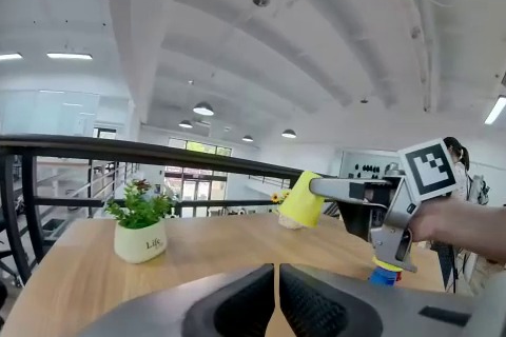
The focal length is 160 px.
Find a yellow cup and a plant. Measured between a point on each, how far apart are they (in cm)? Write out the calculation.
Yellow cup: pixel (302, 204), depth ≈ 23.7 cm
Plant: pixel (141, 213), depth ≈ 28.1 cm
Difference across the image ≈ 32.3 cm
Depth difference = 28.1 - 23.7 = 4.4 cm
Distance = √(difference across the image² + depth difference²) = √(32.3² + 4.4²) = 32.6 cm
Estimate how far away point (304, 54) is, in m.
3.06
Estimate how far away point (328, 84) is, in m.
4.02
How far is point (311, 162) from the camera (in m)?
6.22
